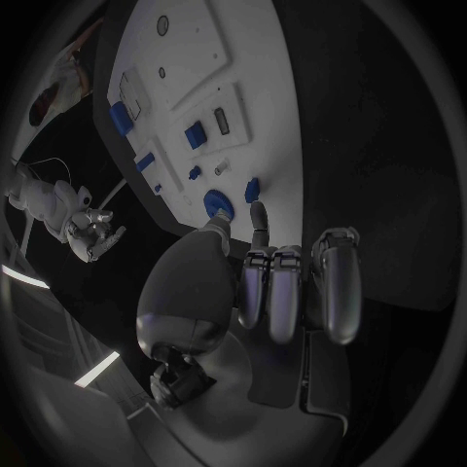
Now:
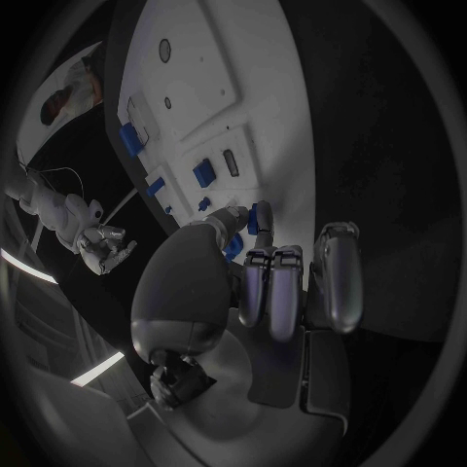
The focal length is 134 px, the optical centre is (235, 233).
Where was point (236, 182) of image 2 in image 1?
[227, 140]
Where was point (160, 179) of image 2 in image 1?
[149, 154]
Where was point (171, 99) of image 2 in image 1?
[165, 69]
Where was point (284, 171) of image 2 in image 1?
[272, 124]
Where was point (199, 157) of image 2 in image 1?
[191, 120]
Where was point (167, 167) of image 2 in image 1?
[157, 141]
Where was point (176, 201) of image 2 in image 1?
[166, 177]
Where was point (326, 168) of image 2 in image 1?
[310, 119]
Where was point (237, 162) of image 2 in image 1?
[228, 119]
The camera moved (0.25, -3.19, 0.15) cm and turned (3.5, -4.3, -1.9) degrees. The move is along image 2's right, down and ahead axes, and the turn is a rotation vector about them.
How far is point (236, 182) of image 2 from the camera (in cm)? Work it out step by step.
In image 1: (227, 140)
Lens distortion: too large to triangulate
Depth by eye ≈ 14.4 cm
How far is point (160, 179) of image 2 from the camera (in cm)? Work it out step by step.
In image 1: (149, 154)
Lens distortion: too large to triangulate
Depth by eye ≈ 24.3 cm
